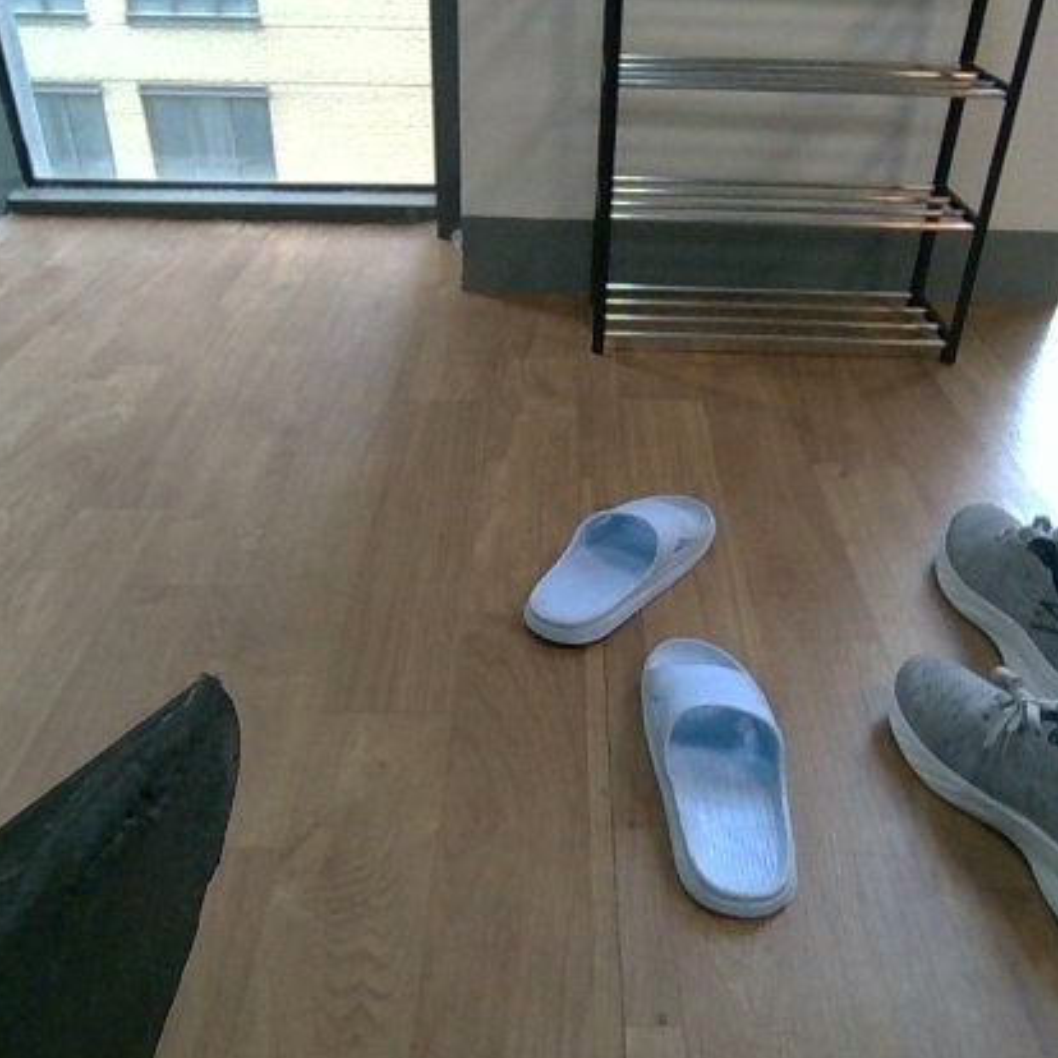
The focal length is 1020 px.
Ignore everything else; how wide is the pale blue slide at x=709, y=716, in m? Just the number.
0.089
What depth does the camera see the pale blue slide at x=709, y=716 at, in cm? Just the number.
74.2
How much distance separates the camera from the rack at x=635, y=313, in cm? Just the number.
148.2
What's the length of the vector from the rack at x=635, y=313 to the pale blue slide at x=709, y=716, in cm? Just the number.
85.4
